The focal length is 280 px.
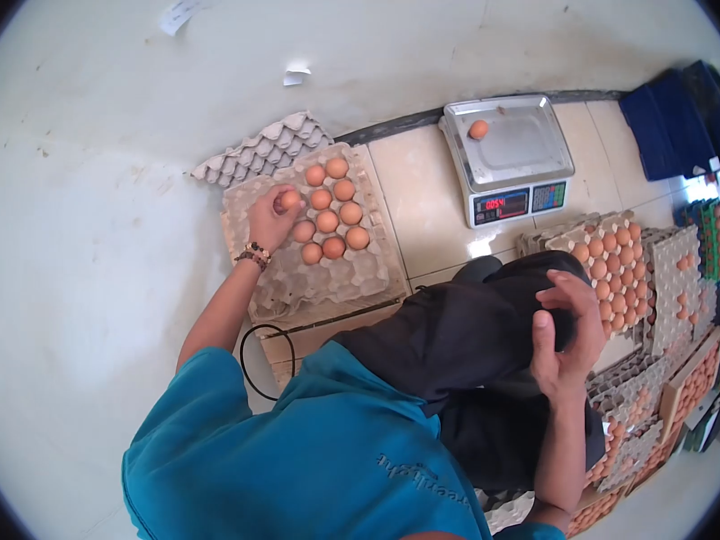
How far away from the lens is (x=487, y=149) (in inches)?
22.90

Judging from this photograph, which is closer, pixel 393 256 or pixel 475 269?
pixel 393 256

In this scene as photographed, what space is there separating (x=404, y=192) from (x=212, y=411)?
2.189 ft

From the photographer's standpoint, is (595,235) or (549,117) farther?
(549,117)

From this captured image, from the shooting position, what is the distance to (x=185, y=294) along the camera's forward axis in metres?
0.449

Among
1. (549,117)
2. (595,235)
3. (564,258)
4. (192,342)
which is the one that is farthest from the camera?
(549,117)

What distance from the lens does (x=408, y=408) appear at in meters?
0.352

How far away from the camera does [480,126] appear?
0.557 m

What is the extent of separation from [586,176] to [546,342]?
766 mm

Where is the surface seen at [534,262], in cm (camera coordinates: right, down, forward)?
(23.8, -0.9, 32.5)

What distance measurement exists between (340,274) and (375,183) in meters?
0.314

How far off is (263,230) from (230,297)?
0.127 m

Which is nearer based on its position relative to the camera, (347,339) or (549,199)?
(347,339)

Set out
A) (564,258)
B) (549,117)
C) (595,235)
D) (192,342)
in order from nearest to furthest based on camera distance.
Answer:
(564,258), (192,342), (595,235), (549,117)

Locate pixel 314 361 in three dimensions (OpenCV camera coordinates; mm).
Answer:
(-73, 146, 423)

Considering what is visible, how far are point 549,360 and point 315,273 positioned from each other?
0.443m

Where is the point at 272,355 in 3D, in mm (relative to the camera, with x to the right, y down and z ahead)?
(-207, 204, 614)

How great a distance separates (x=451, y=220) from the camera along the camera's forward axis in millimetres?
701

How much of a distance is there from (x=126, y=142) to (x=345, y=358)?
0.561 m

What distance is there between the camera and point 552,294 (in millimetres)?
239

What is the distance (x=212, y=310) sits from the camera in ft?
1.168

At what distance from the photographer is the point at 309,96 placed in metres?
0.436

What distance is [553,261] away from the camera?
307 mm
